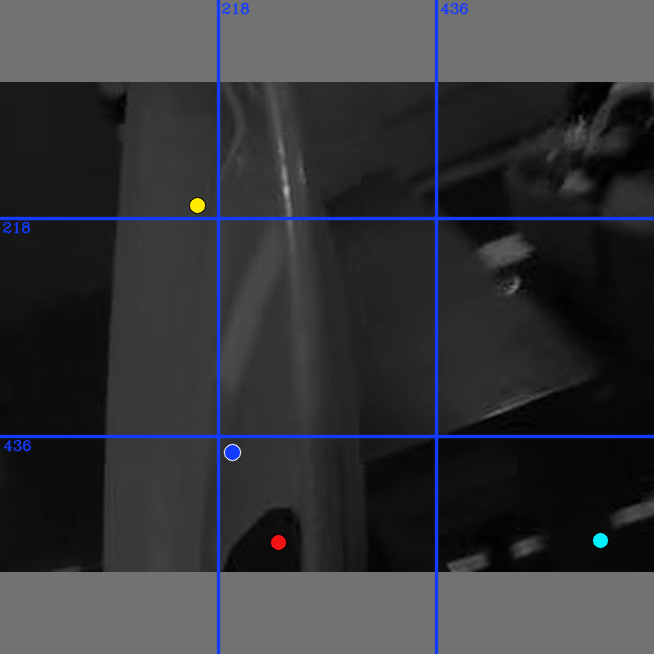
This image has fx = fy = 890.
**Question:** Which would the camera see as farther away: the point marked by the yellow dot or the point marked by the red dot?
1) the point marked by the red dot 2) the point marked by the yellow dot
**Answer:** 2) the point marked by the yellow dot

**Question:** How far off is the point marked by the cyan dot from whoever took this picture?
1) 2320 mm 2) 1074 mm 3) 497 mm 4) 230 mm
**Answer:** 3) 497 mm

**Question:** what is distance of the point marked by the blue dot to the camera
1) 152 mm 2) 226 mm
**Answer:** 1) 152 mm

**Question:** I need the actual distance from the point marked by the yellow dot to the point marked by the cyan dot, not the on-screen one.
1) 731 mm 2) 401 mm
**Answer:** 2) 401 mm

